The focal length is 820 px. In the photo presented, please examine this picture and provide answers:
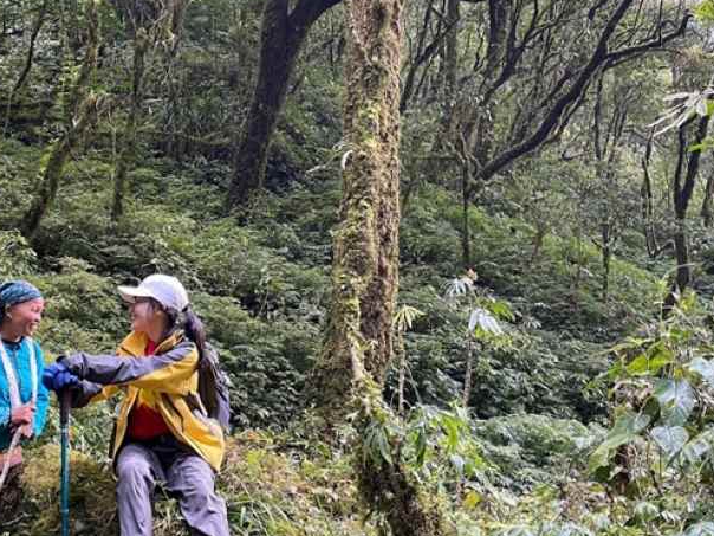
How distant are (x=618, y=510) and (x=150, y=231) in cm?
966

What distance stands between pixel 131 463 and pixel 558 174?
18.7 meters

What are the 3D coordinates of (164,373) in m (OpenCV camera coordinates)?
(-1.00, 0.55, 4.21)

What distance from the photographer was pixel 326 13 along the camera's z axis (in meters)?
21.2

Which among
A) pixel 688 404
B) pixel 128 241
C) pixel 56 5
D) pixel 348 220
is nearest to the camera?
pixel 688 404

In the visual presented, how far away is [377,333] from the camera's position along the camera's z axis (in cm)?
837

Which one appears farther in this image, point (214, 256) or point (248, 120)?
point (248, 120)

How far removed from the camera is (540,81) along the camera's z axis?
66.7 ft

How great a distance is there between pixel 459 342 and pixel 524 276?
505cm

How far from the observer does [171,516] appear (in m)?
4.39

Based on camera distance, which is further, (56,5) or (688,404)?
(56,5)

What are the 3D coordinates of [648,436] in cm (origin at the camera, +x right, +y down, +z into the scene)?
(139, 80, 415)

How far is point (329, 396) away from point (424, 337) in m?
5.91

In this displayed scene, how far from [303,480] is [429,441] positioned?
86 cm

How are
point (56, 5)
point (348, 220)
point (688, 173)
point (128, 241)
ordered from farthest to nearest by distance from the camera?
point (688, 173)
point (56, 5)
point (128, 241)
point (348, 220)

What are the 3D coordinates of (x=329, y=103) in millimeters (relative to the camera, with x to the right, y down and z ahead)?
(-741, -4307, 21284)

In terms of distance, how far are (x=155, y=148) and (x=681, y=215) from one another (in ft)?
39.7

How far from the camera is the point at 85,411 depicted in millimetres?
6369

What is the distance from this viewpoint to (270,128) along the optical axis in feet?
53.9

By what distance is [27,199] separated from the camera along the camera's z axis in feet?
39.6

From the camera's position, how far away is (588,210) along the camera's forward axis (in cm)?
1912

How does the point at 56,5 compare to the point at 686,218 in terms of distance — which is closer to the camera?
the point at 56,5

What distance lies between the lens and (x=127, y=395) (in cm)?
447
